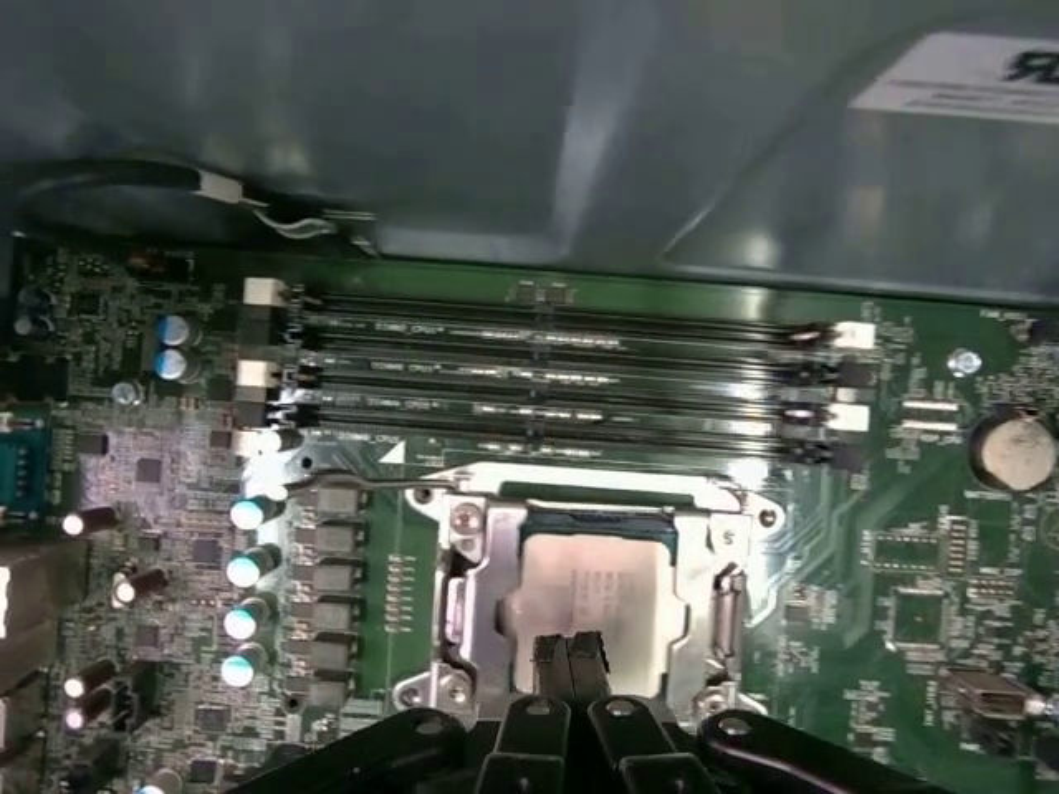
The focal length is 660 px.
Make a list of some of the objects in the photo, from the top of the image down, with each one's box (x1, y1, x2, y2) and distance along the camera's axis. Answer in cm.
- cylindrical capacitor: [12, 313, 55, 339], 17.3 cm
- cylindrical capacitor: [156, 314, 202, 347], 17.0 cm
- cylindrical capacitor: [154, 349, 202, 384], 17.0 cm
- silver metal screw: [946, 349, 983, 377], 18.2 cm
- cylindrical capacitor: [258, 428, 304, 453], 17.2 cm
- metal CPU socket bracket: [392, 462, 784, 725], 17.4 cm
- cylindrical capacitor: [230, 495, 285, 531], 17.1 cm
- silver metal screw: [450, 503, 483, 536], 17.4 cm
- cylindrical capacitor: [61, 506, 119, 538], 17.4 cm
- cylindrical capacitor: [225, 544, 281, 587], 17.1 cm
- cylindrical capacitor: [113, 567, 169, 605], 16.7 cm
- cylindrical capacitor: [223, 596, 273, 642], 17.1 cm
- cylindrical capacitor: [220, 642, 268, 688], 17.1 cm
- cylindrical capacitor: [63, 658, 117, 700], 17.3 cm
- cylindrical capacitor: [63, 686, 114, 731], 17.0 cm
- silver metal screw: [718, 716, 751, 736], 10.3 cm

